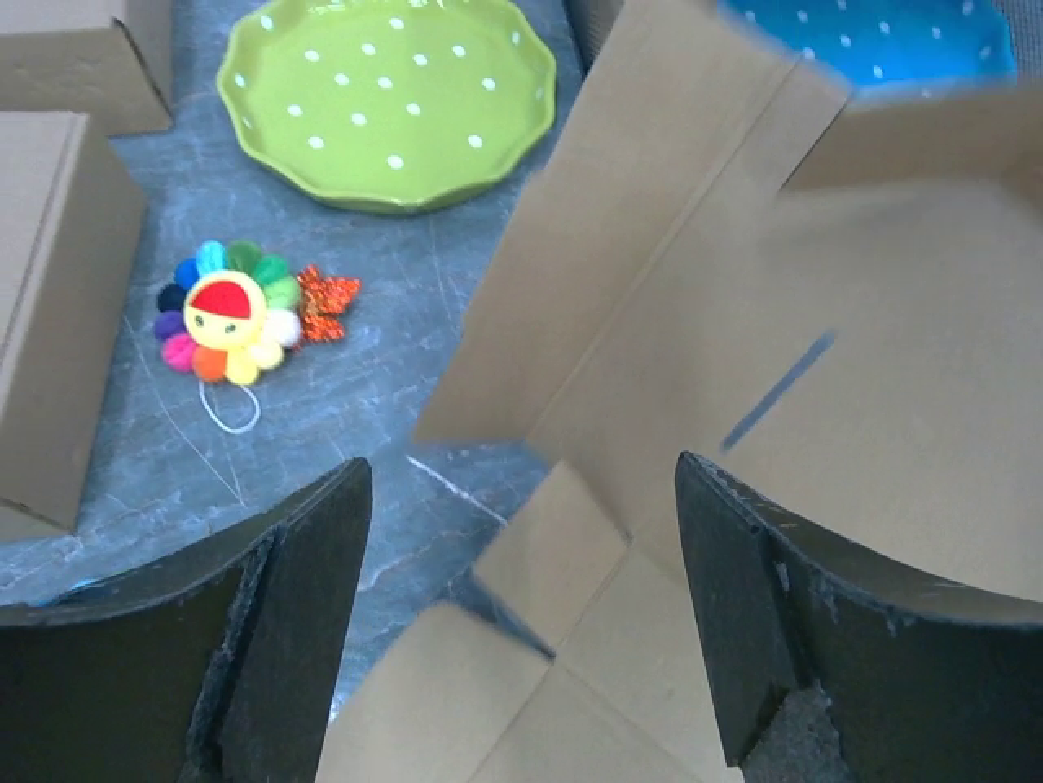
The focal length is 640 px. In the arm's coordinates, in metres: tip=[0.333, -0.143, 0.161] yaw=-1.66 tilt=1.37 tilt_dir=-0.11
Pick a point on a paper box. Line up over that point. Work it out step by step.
Paper box: pixel (779, 278)
Spot straight below the gripper: (497, 585)
Offset right in the picture: about 0.090 m
Offset up in the picture: about 0.083 m
Picture right, in the arm's axes = (cos(yaw), sin(yaw)) = (cos(-1.66), sin(-1.66)) = (-0.089, -0.996)
Picture up, in the arm's axes = (-sin(yaw), cos(yaw)) = (0.996, -0.089)
Move = offset right * picture right + offset up * picture up = 0.090 * (-0.089, -0.996) + 0.083 * (0.996, -0.089) = (0.075, -0.097) m
Goal = tip + move = (0.333, -0.143) + (0.075, -0.097) = (0.408, -0.240) m
Length of the move = sqrt(0.075^2 + (-0.097)^2) = 0.123 m
Lined up already (within 0.02 m)? 0.123 >= 0.02, so no
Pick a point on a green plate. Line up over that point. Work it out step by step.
Green plate: pixel (385, 105)
Spot straight below the gripper: (497, 585)
Offset right in the picture: about -0.073 m
Offset up in the picture: about 0.278 m
Picture right, in the arm's axes = (cos(yaw), sin(yaw)) = (cos(-1.66), sin(-1.66)) = (-0.089, -0.996)
Picture up, in the arm's axes = (-sin(yaw), cos(yaw)) = (0.996, -0.089)
Move = offset right * picture right + offset up * picture up = -0.073 * (-0.089, -0.996) + 0.278 * (0.996, -0.089) = (0.283, 0.048) m
Goal = tip + move = (0.333, -0.143) + (0.283, 0.048) = (0.616, -0.095) m
Length of the move = sqrt(0.283^2 + 0.048^2) = 0.287 m
Lined up already (within 0.02 m)? 0.287 >= 0.02, so no
